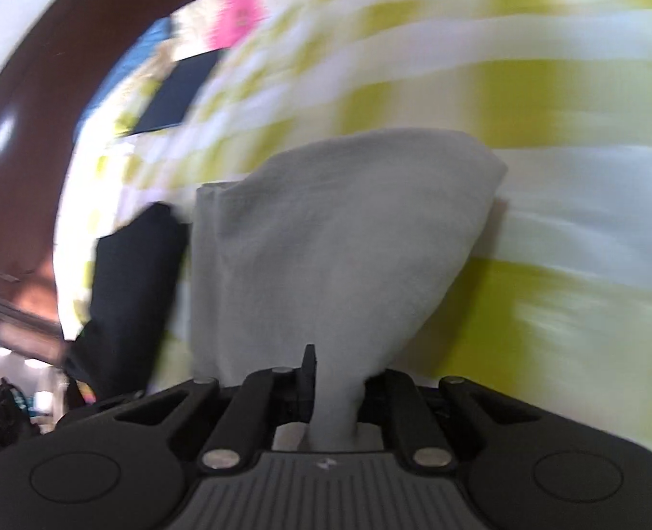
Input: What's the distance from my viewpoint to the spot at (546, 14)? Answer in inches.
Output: I'd say 6 inches.
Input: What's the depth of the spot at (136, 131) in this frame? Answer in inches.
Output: Somewhere near 24 inches.
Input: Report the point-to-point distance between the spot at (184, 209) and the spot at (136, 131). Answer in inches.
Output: It's about 15 inches.
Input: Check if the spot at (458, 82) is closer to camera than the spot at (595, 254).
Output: No.
